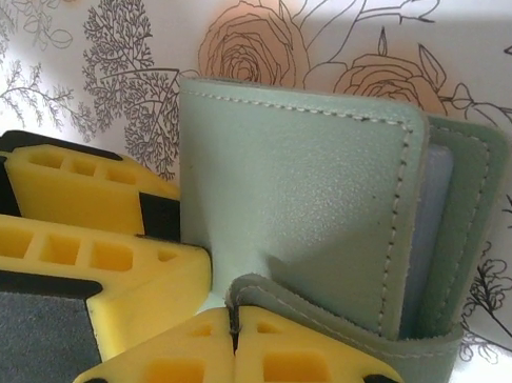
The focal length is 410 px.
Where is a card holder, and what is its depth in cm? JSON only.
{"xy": [302, 182], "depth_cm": 8.3}
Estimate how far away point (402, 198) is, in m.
0.068
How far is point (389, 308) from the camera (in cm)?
7.4
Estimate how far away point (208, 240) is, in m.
0.114
